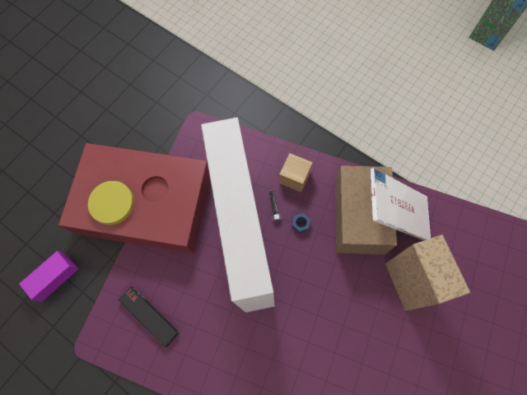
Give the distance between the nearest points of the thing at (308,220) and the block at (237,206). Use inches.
About 1.5 inches.
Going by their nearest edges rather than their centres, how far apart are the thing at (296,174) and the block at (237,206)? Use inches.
About 1.4 inches.
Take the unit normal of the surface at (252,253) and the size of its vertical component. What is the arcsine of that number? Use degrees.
About 90°.
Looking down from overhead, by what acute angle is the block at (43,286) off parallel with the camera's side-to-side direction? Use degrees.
About 45°.
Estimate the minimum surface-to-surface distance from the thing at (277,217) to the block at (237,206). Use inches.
About 0.7 inches.
